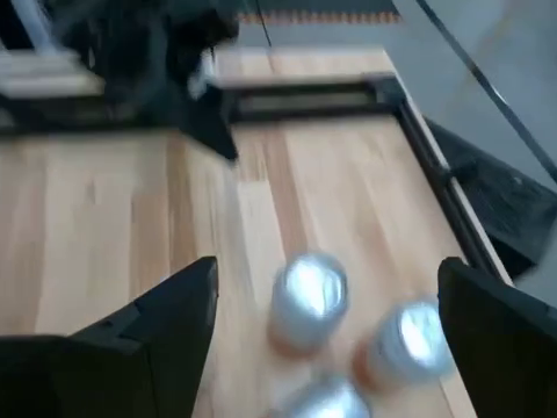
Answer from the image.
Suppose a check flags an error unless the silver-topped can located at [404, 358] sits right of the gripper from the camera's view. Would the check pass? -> yes
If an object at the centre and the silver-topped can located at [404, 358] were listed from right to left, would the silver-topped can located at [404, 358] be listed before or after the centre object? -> before
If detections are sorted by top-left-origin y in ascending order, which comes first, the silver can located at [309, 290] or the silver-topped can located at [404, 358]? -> the silver can
